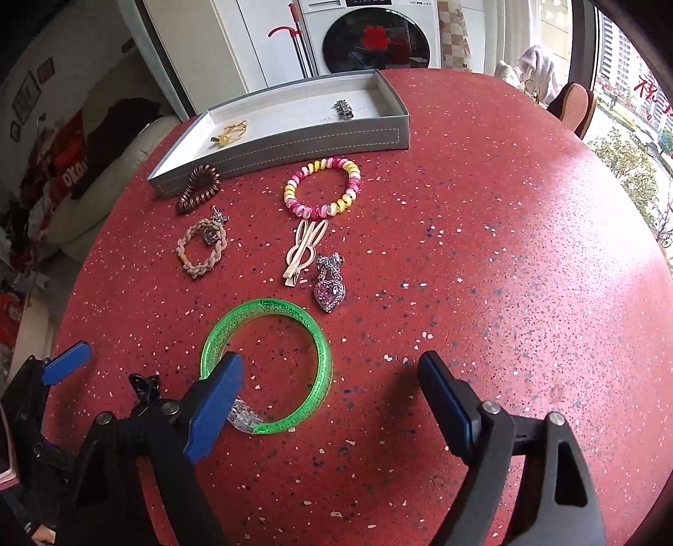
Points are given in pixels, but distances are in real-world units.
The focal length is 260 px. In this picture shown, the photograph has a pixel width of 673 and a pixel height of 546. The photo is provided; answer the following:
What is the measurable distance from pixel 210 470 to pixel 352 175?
0.751ft

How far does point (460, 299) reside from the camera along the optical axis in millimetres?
135

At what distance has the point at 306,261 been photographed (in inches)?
6.65

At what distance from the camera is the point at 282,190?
21.3cm

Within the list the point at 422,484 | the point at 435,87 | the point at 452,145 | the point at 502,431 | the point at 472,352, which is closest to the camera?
the point at 502,431

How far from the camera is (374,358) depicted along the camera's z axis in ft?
0.426

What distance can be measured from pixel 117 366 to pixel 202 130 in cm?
36.7

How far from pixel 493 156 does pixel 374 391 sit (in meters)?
0.237

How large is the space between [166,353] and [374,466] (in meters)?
0.154

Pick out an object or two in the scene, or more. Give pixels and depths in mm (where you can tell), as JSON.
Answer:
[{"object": "brown coil tie", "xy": [200, 188]}, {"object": "green translucent bangle", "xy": [321, 361]}, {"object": "charm", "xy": [202, 248], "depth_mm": 198}, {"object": "pink-yellow bead bracelet", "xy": [321, 186]}, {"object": "beige rabbit clip", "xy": [303, 252], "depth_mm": 168}, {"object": "grey tray", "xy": [294, 146], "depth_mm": 214}]

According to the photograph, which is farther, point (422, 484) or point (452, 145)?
point (452, 145)

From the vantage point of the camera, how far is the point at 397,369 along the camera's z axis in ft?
0.408

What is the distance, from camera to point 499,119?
0.231m

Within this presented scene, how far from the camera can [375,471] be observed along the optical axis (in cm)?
10.1

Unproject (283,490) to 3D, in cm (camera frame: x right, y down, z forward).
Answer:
(-2.4, 10.5, 10.2)

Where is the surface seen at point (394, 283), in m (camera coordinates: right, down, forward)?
(0.038, -0.002, 0.148)

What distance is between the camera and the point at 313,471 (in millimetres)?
105

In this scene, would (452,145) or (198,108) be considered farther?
(198,108)
